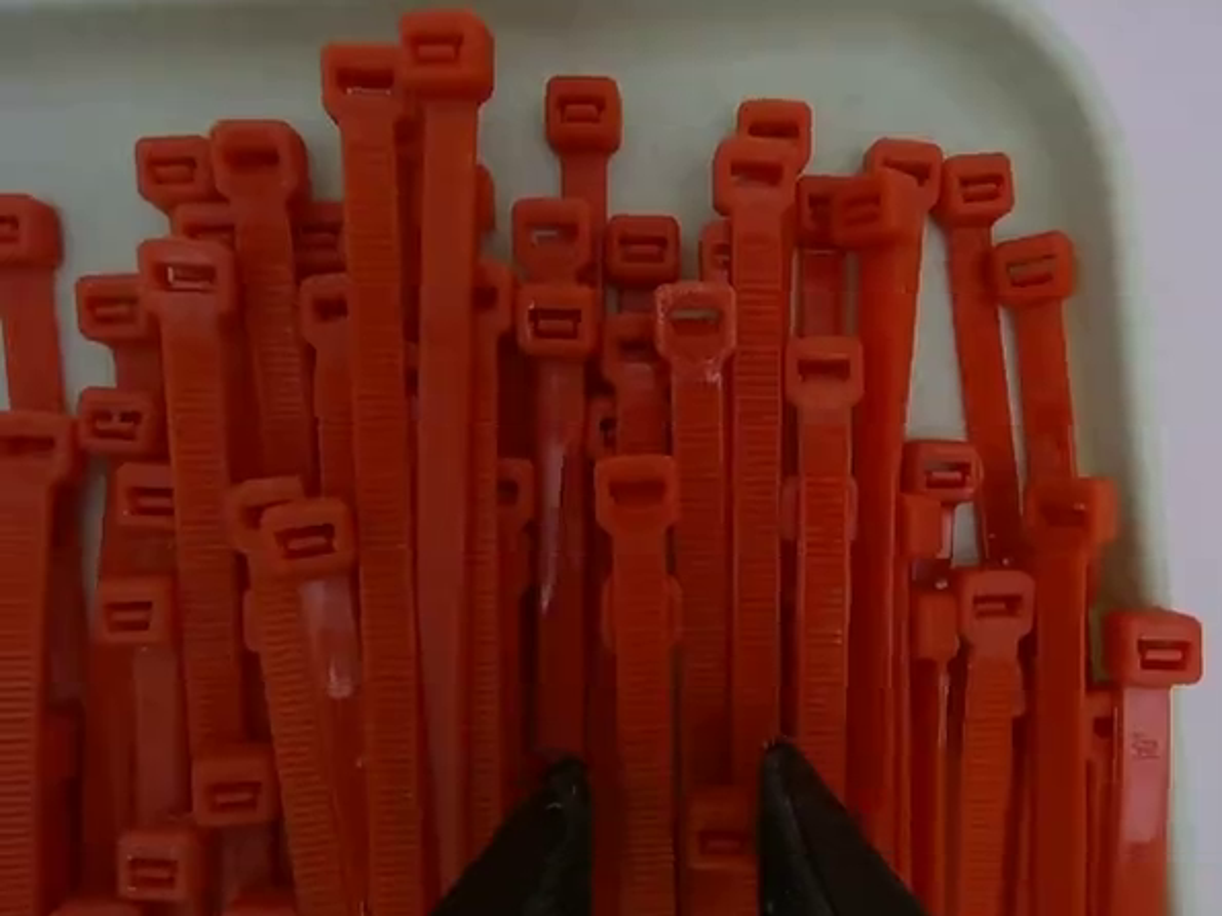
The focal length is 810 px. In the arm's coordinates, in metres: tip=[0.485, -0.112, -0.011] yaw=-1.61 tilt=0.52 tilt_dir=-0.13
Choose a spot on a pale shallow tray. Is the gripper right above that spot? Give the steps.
Pale shallow tray: at (97, 72)
Spot straight below the gripper: (678, 791)
Offset right in the picture ≈ -0.070 m
Offset up in the picture ≈ 0.087 m
Picture right, in the arm's axes = (cos(yaw), sin(yaw)) = (cos(-1.61), sin(-1.61)) = (-0.039, -0.999)
Picture up, in the arm's axes = (-sin(yaw), cos(yaw)) = (0.999, -0.039)
Move = offset right · picture right + offset up · picture up = -0.070 · (-0.039, -0.999) + 0.087 · (0.999, -0.039) = (0.090, 0.067) m
New position = tip + move = (0.485, -0.112) + (0.090, 0.067) = (0.575, -0.045) m
Distance to move = √(0.090² + 0.067²) = 0.112 m
Lined up (within 0.02 m)? 0.112 ≥ 0.02, so no
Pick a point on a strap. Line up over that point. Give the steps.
Strap: at (366, 118)
Spot straight below the gripper: (678, 791)
Offset right in the picture ≈ -0.035 m
Offset up in the picture ≈ 0.077 m
Picture right, in the arm's axes = (cos(yaw), sin(yaw)) = (cos(-1.61), sin(-1.61)) = (-0.039, -0.999)
Picture up, in the arm's axes = (-sin(yaw), cos(yaw)) = (0.999, -0.039)
Move = offset right · picture right + offset up · picture up = -0.035 · (-0.039, -0.999) + 0.077 · (0.999, -0.039) = (0.078, 0.032) m
New position = tip + move = (0.485, -0.112) + (0.078, 0.032) = (0.563, -0.080) m
Distance to move = √(0.078² + 0.032²) = 0.084 m
Lined up already (within 0.02 m)? 0.084 ≥ 0.02, so no
